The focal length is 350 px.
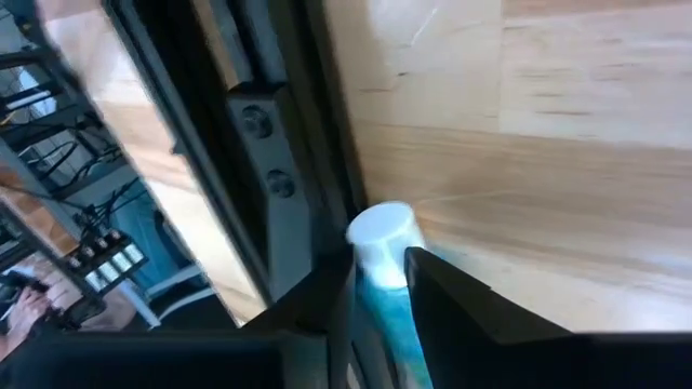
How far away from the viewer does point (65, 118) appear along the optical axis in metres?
2.181

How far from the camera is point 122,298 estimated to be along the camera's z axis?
133.5 centimetres

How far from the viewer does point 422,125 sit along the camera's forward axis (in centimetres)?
9.6

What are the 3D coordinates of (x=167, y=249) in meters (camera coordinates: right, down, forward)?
(-0.740, 0.209, 1.417)

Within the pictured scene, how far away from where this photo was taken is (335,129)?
0.102 meters

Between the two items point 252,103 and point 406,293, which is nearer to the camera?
point 252,103

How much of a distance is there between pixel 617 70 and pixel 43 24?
0.252 m

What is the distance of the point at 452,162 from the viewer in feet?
0.323

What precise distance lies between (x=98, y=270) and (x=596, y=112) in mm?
1316

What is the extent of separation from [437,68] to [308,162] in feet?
0.135

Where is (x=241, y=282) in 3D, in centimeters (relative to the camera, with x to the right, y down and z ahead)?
(-8.0, 6.3, 26.0)

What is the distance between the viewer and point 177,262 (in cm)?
147.6

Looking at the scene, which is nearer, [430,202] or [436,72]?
[436,72]

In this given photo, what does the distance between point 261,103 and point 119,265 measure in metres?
1.283

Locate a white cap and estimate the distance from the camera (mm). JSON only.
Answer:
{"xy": [381, 229], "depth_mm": 106}

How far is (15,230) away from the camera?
0.915 meters

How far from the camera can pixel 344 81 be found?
0.102m

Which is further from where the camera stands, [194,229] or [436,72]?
[194,229]
